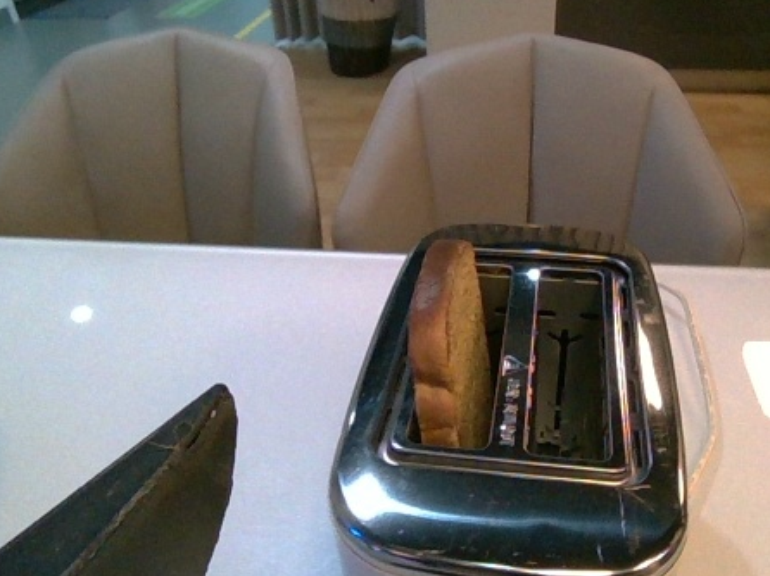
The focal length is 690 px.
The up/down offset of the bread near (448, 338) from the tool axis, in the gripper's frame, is 11.4 cm down.
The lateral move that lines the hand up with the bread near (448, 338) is 1.4 cm left.
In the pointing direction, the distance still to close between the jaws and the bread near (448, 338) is 17.2 cm.
